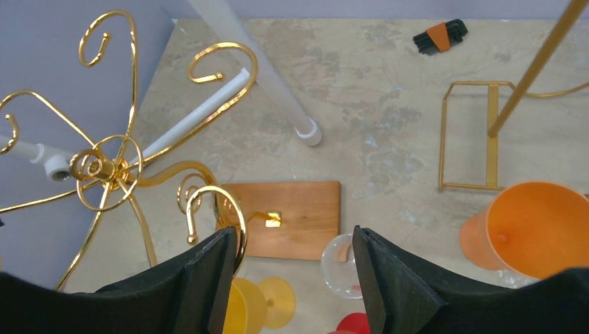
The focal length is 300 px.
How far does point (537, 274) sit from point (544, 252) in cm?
3.6

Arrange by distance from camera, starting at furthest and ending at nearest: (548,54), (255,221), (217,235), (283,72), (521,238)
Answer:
(283,72), (255,221), (521,238), (548,54), (217,235)

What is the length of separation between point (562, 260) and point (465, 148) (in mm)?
213

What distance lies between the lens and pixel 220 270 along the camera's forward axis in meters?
0.12

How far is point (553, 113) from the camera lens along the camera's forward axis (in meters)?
0.41

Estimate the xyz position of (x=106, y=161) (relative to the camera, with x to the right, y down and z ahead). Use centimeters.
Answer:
(-13.0, -0.6, 20.1)

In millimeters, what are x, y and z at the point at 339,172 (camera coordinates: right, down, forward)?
(63, 3, 489)

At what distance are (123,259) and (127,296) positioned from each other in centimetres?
62.8

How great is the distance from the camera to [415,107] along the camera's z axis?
47.9cm

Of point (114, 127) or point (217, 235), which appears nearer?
point (217, 235)

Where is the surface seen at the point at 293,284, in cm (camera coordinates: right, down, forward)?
(-1.0, 17.4, 46.4)

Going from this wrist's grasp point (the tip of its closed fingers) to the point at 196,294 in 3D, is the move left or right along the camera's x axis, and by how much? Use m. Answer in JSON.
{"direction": "left", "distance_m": 0.029}

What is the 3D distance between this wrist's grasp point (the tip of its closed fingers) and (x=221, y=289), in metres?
0.05

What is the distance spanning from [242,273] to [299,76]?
367mm

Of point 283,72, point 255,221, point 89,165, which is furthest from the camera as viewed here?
point 283,72

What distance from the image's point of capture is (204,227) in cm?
54.2

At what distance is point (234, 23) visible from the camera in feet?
0.86

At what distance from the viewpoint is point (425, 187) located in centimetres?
44.1

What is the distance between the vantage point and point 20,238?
1.807ft

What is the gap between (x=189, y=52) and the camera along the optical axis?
2.237 feet

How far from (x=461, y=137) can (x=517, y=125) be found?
2.91 inches

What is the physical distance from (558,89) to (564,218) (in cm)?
25.4

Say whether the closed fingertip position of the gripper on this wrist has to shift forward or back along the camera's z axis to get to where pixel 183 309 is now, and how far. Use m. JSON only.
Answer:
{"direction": "back", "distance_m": 0.070}

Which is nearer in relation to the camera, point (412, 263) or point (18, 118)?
point (412, 263)

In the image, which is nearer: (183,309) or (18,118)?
(183,309)

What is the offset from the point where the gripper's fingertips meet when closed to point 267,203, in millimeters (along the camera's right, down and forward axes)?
(-51, 27, 346)

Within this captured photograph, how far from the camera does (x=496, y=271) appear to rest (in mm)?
380
